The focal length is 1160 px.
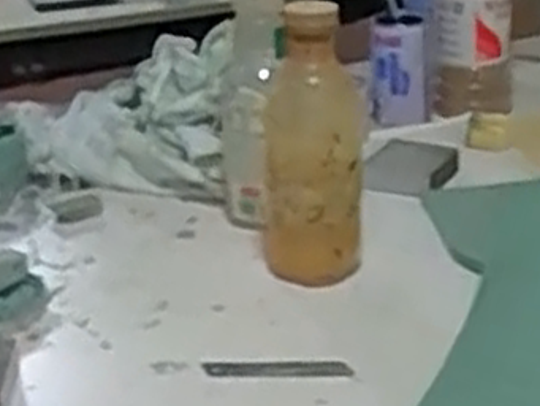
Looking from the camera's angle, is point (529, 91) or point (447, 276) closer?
point (447, 276)

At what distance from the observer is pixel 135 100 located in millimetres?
1218

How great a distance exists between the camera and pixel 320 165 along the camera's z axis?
0.888 metres

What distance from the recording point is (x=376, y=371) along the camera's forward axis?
30.73 inches

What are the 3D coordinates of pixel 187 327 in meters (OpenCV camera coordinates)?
(-0.058, 0.089, 0.861)

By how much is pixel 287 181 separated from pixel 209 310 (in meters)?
0.111

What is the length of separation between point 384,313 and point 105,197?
1.033 ft

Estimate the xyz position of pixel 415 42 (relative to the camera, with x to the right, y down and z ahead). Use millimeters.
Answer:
(163, -181, 1294)

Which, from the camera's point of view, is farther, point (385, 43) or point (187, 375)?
point (385, 43)

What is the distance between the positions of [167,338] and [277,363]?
92mm

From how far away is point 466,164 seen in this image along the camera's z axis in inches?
44.22

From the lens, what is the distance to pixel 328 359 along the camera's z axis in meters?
0.800

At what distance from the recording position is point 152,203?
1.069m

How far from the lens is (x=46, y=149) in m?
1.138

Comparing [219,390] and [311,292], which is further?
[311,292]

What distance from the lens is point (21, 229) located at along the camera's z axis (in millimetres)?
1035

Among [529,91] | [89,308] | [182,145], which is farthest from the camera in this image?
[529,91]

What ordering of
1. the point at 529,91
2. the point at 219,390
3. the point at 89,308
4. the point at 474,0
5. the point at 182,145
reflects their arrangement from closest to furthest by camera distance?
the point at 219,390 → the point at 89,308 → the point at 182,145 → the point at 474,0 → the point at 529,91

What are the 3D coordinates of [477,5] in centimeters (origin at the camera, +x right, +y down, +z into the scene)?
(22.2, -21.3, 123.0)

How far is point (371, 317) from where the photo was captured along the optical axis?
88.1 centimetres

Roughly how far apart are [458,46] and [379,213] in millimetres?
326

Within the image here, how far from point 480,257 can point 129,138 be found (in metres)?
0.365

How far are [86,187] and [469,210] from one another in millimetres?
353
